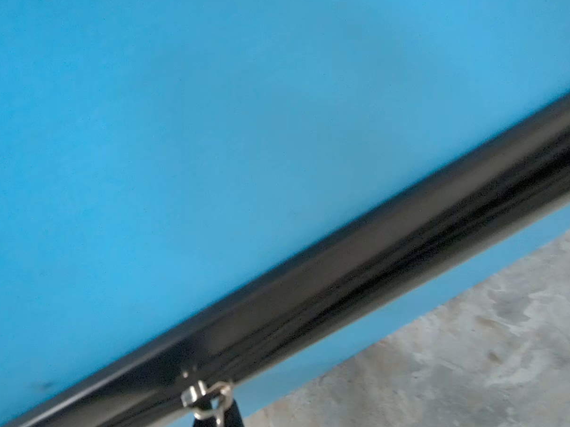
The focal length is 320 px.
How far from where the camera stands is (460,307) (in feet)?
0.658

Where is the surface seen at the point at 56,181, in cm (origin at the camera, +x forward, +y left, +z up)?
(3.7, 3.0, 0.4)

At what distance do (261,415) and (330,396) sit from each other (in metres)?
0.038

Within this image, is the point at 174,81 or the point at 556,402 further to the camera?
the point at 556,402

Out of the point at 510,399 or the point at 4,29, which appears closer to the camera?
the point at 4,29

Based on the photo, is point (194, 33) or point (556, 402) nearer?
point (194, 33)

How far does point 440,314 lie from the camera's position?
19.9cm

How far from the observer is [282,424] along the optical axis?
165mm

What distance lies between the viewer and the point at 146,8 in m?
0.036

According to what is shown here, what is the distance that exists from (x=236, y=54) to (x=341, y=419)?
17.6 cm

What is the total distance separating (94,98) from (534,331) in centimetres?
22.6

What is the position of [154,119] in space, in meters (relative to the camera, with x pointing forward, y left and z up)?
(0.040, 0.018, 0.012)

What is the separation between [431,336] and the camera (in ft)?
0.628

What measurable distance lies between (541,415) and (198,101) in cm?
20.7

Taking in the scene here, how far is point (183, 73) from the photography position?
0.040 metres

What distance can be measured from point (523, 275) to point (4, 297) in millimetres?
242

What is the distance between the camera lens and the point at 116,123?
38mm

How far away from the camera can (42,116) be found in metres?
0.034

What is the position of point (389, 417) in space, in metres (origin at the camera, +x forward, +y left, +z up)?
(0.168, -0.050, -0.096)

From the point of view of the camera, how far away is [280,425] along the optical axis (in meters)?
0.165

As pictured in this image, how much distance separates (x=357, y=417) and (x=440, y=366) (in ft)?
0.165
